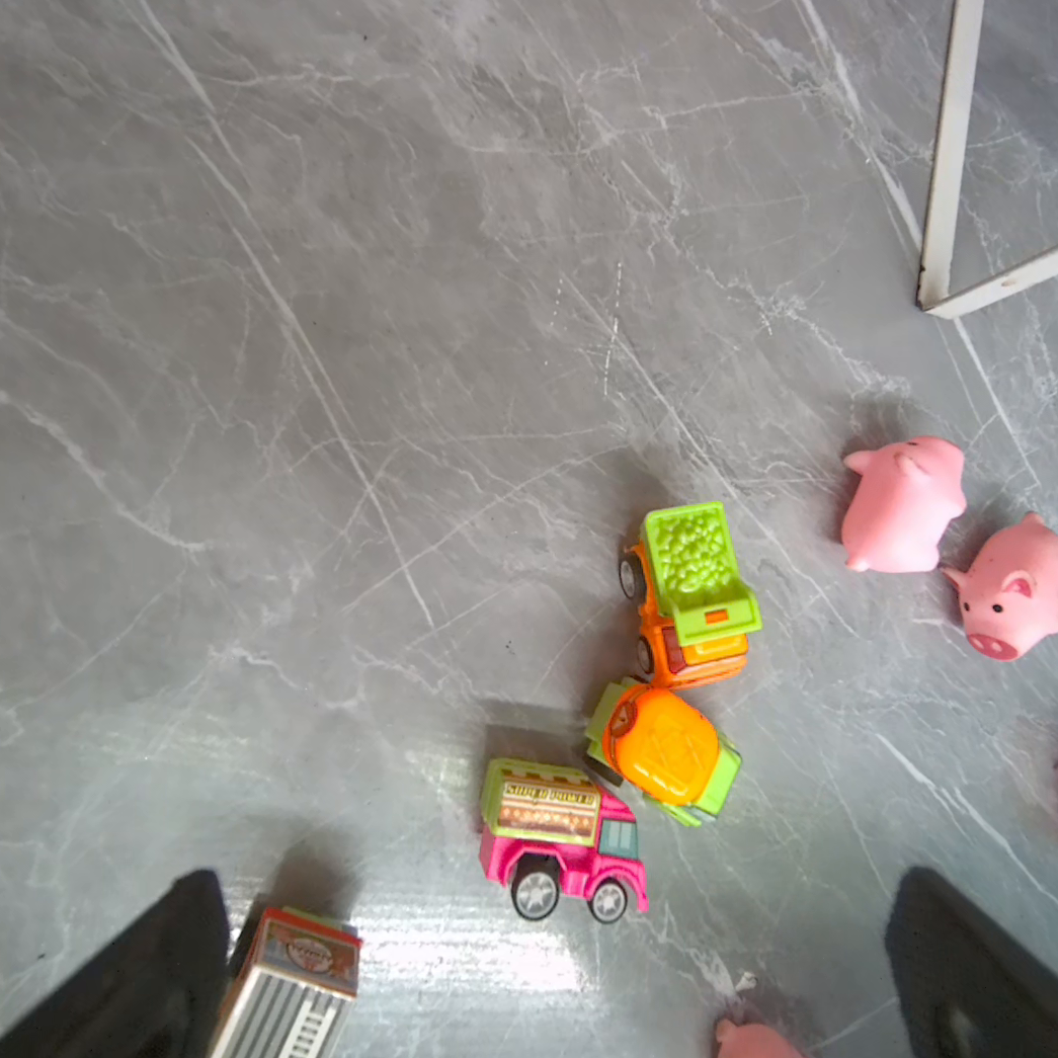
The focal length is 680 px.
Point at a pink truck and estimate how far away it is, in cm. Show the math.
Pixel: (558, 846)
Opposite edges: (483, 838), (638, 843)
Span in pixels = sqrt((638 - 483)^2 + (843 - 838)^2) = 155 px
Physical span ≈ 4.4 cm
Depth = focal length * physical span / span in pixels = 680 * 4.4 / 155 = 19.3 cm
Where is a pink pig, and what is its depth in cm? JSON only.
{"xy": [1016, 585], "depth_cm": 22.8}
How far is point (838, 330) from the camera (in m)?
0.244
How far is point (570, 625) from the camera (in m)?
0.216
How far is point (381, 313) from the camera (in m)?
0.201
